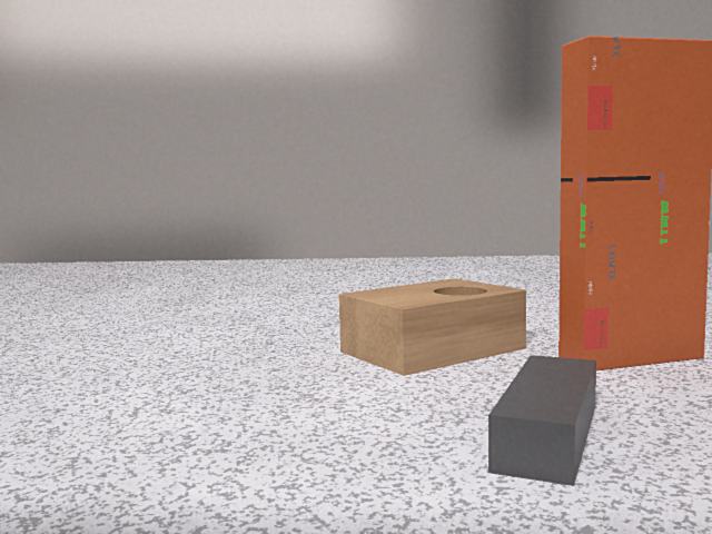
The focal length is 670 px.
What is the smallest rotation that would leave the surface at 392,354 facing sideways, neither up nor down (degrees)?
0
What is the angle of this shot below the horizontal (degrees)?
7
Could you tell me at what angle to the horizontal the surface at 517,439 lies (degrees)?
90
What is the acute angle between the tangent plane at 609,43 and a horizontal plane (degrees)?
89
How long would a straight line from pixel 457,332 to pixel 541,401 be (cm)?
13
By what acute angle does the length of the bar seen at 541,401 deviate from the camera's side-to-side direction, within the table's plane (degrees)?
66
